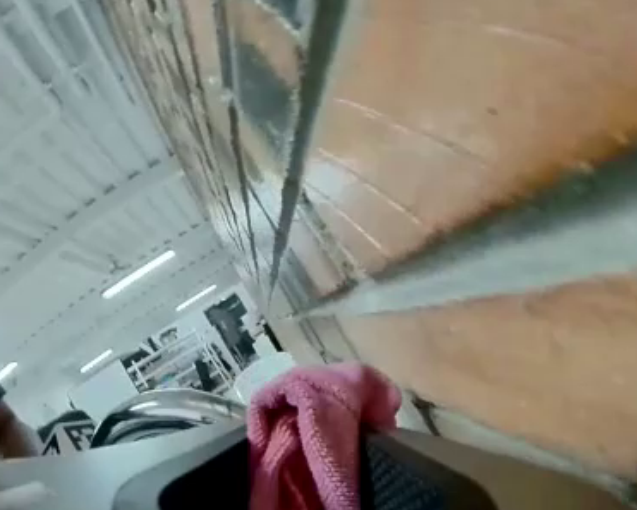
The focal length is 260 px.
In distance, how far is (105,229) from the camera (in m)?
2.464

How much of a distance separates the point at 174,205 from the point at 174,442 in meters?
3.485

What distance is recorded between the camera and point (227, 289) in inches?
169.64

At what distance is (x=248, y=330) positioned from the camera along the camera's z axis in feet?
13.317

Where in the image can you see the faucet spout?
[160,414]

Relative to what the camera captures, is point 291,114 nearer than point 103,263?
Yes

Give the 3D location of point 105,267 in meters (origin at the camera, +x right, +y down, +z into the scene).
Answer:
(-2.899, 0.078, 2.942)

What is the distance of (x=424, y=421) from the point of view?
0.370 feet

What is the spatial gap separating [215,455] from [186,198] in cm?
347.6

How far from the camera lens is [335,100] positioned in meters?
0.059

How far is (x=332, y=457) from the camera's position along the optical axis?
2.68 inches

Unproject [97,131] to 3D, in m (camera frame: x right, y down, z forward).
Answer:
(-1.657, -1.007, 1.553)

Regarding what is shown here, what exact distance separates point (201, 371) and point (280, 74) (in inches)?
177.60

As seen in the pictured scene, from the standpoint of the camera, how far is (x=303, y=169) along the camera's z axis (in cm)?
9.6

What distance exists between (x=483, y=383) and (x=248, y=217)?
0.249 m

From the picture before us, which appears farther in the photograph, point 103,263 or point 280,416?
point 103,263

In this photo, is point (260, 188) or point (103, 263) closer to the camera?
point (260, 188)

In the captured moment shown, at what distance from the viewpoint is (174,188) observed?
2.750 metres
